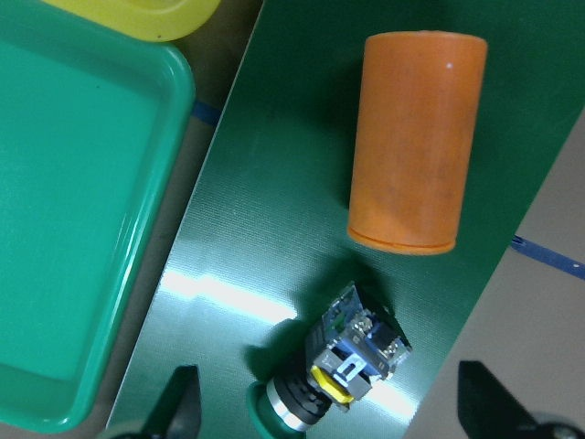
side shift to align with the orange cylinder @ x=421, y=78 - right: 3.2 cm
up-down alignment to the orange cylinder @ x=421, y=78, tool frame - up: 10.7 cm
